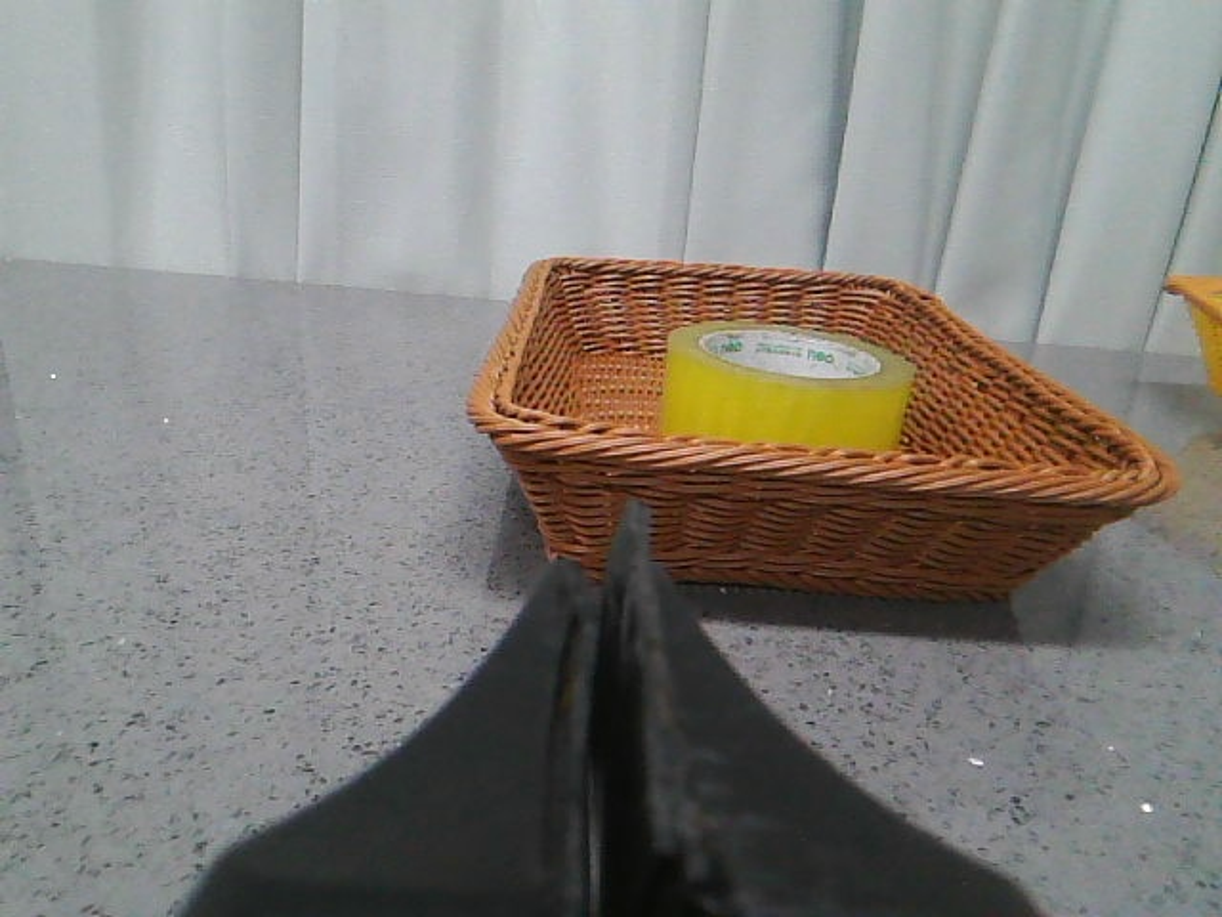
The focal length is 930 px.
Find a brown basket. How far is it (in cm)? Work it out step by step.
Pixel: (802, 505)
Edges: (468, 408), (1161, 455)
Size in the image = √((1161 - 468)² + (455 - 408)²) = 695 px
Actual size ≈ 23.9 cm
Depth = focal length · actual size / size in the image = 930 · 23.9 / 695 = 32.0 cm
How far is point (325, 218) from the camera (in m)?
0.764
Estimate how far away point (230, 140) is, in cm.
74.0
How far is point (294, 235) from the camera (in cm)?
76.8
